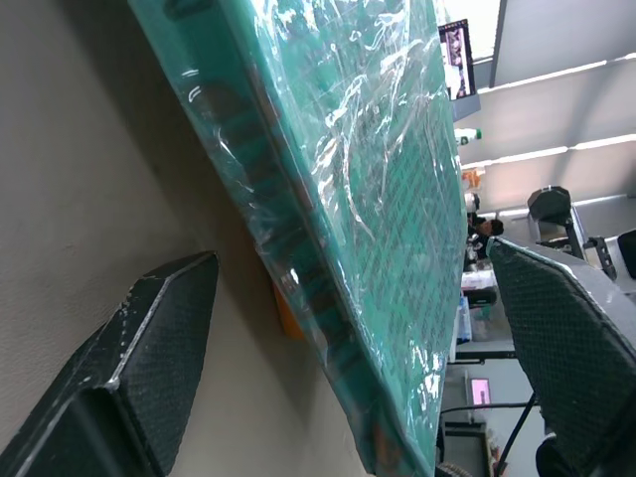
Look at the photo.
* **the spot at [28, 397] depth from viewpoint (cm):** 7.3
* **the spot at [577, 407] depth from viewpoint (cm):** 6.8
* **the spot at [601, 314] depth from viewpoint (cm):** 6.4
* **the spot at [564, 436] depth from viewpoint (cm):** 7.2
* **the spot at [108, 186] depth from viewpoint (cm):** 9.0
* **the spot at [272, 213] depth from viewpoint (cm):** 8.0
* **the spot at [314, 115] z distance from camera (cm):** 8.2
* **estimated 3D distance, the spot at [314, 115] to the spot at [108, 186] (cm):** 5.0
